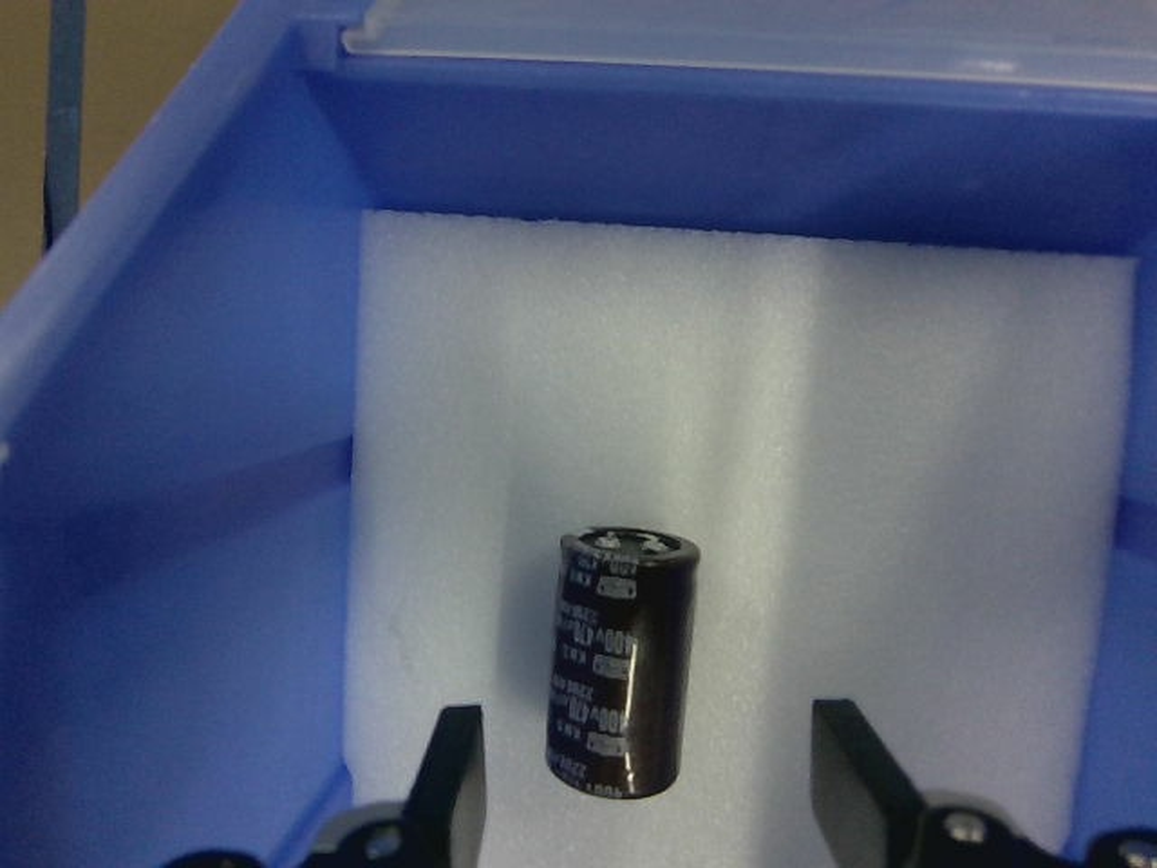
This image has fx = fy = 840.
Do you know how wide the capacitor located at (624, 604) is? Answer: ~3.1 cm
